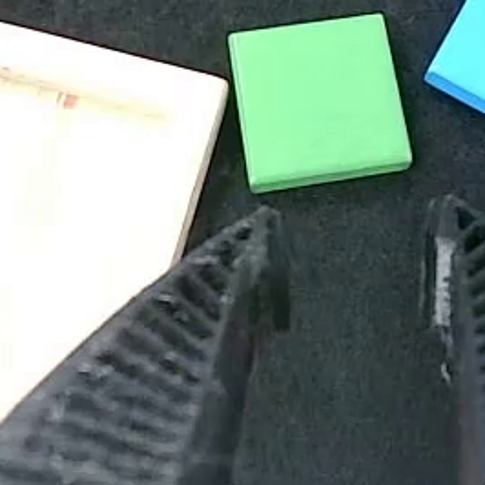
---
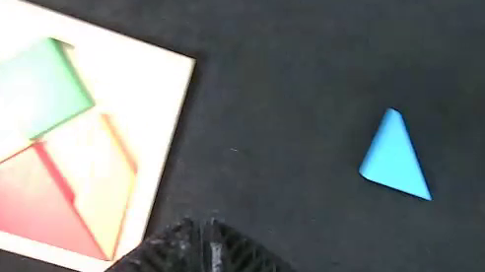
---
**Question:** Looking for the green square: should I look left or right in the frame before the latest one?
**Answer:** Right.

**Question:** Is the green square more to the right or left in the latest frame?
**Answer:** Left.

